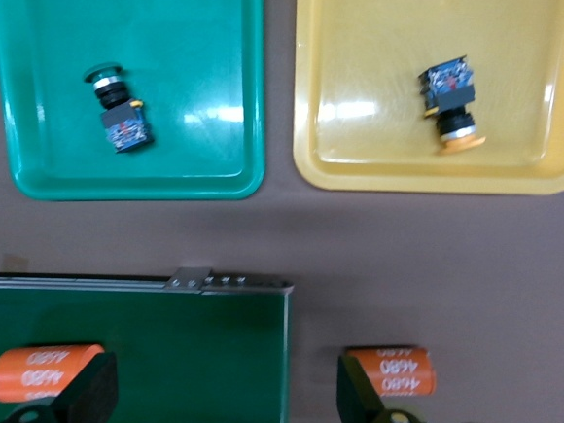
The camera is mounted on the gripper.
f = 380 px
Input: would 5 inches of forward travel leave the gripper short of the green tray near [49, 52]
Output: yes
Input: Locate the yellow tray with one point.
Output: [350, 158]
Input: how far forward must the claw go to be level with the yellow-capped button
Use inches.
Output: 7.1 inches
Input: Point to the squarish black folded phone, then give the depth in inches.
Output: no squarish black folded phone visible
